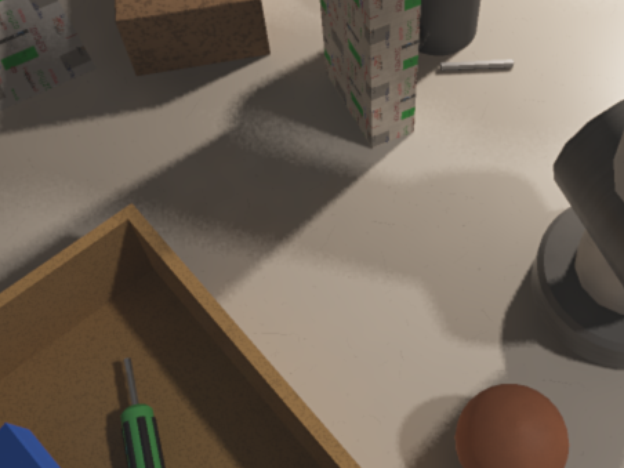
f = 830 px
- Give me the depth of the ball near (512,441). A rough figure will do. Answer in a sentence.
- From the viewpoint of this photo, the ball near (512,441) is 47 centimeters away.
- Between the ball near (512,441) and the surface at (102,73), how far is it? A rough figure will do. Answer in a sentence.
- As the crow flies, the surface at (102,73) to the ball near (512,441) is 45 centimeters.
- Which one is less deep in the scene, the surface at (184,171) or the surface at (570,268)? Answer in a sentence.
- Measured from the camera, the closer of the surface at (184,171) and the surface at (570,268) is the surface at (570,268).
- Determine whether the surface at (102,73) is positioned farther from the camera than the surface at (452,395).
- yes
- i need the depth for the surface at (453,222)
A rough figure will do. Answer in a sentence.
- From the lens, the surface at (453,222) is about 61 centimeters away.
- How far off is the surface at (134,60) from whoever took this picture? A rough figure will do. Answer in a sentence.
- The picture puts the surface at (134,60) at a depth of 68 centimeters.
- Report the depth value at the surface at (156,138). A rough figure will do. Answer in a sentence.
- The surface at (156,138) lies at roughly 67 centimeters from the camera.
